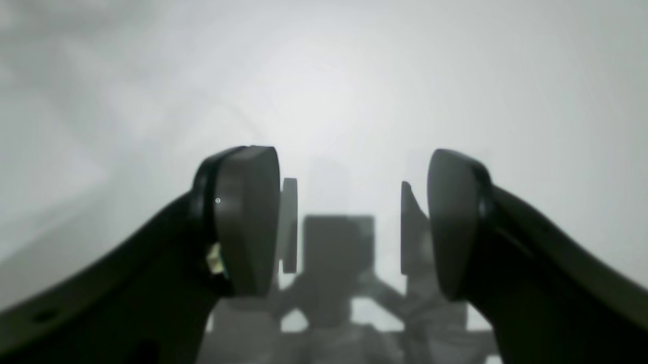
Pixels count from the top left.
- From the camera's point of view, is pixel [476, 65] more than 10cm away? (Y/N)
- Y
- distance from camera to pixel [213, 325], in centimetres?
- around 18.5cm
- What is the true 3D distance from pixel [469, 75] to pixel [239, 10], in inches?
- around 4.6in
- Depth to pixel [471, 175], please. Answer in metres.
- around 0.083m
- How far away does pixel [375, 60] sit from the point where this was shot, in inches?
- around 7.0in
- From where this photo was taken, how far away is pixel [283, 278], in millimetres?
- around 183mm
